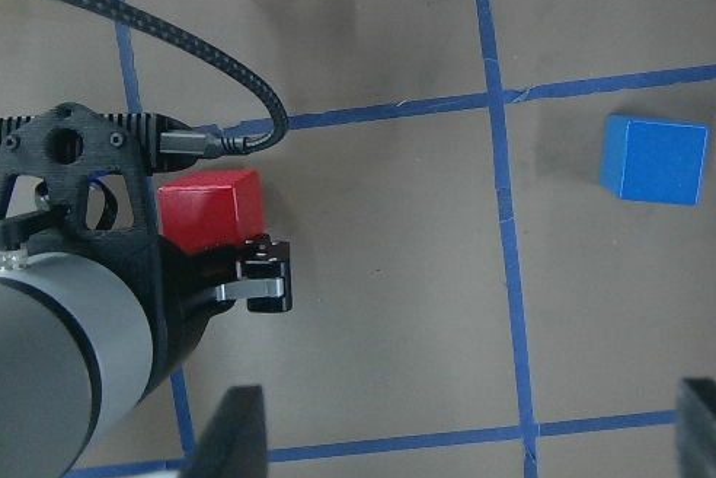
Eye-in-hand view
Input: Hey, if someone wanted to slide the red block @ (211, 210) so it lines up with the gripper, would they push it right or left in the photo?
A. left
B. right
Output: B
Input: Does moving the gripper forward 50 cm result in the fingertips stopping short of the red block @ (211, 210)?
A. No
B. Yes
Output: A
